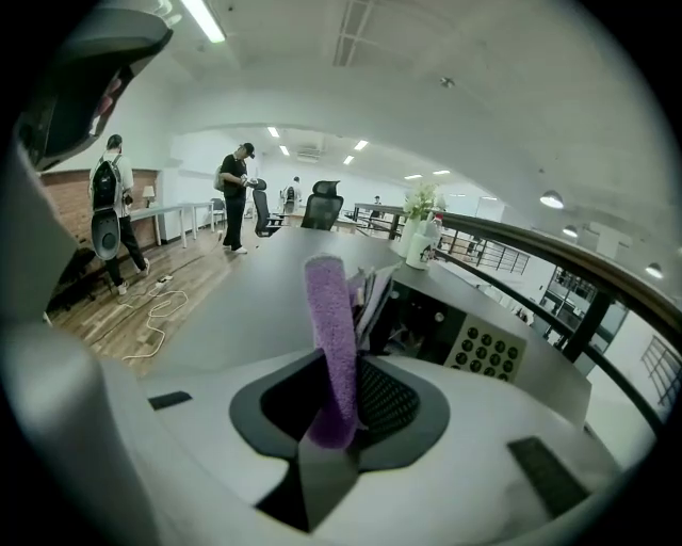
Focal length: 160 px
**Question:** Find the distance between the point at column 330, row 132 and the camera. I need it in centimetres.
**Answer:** approximately 224 centimetres

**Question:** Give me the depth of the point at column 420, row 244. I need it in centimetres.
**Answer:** approximately 57 centimetres

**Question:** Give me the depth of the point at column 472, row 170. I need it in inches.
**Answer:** approximately 102 inches

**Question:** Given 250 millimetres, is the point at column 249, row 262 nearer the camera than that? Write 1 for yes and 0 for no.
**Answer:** 0

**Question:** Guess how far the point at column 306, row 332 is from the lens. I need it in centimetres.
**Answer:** approximately 23 centimetres

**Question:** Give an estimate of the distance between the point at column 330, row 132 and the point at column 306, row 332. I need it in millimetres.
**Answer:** approximately 3135 millimetres

